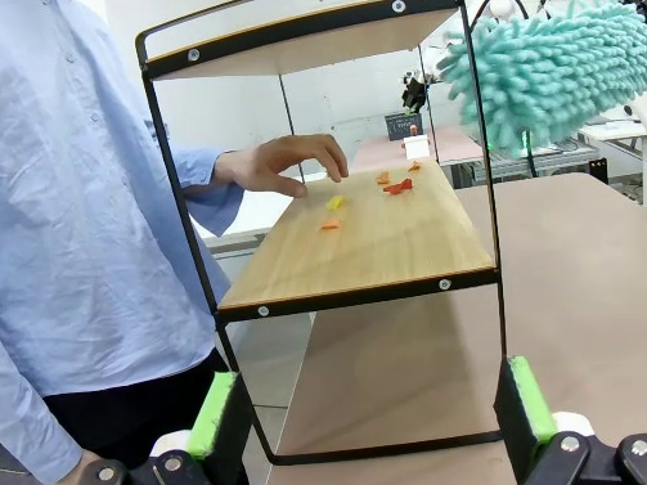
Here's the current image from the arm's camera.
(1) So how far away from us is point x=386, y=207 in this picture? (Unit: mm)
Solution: Looks like 468 millimeters.
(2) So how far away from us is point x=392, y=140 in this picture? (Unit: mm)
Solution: Looks like 2304 millimeters.
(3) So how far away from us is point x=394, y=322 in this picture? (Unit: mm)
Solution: Looks like 573 millimeters.
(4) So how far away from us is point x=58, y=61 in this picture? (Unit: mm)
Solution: Looks like 429 millimeters.
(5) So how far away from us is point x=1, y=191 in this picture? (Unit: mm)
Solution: Looks like 362 millimeters.
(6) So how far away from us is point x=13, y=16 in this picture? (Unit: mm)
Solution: Looks like 370 millimeters.
